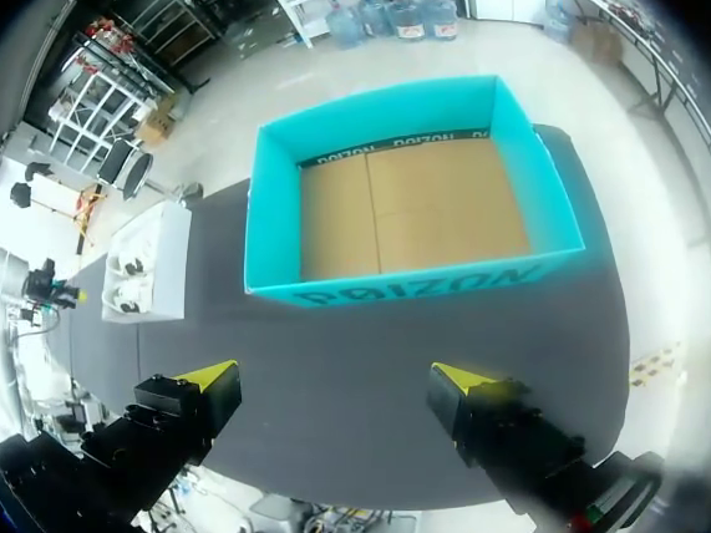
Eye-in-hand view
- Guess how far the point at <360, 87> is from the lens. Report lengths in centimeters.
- Depth: 157.4 cm.
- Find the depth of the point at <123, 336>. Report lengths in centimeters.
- Looks like 61.7 cm.
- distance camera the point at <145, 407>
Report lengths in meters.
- The depth is 0.064 m.
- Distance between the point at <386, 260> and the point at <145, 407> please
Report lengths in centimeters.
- approx 38.2 cm
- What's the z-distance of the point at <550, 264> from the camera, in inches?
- Approximately 9.6 in.
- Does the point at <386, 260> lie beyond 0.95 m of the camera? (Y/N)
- N
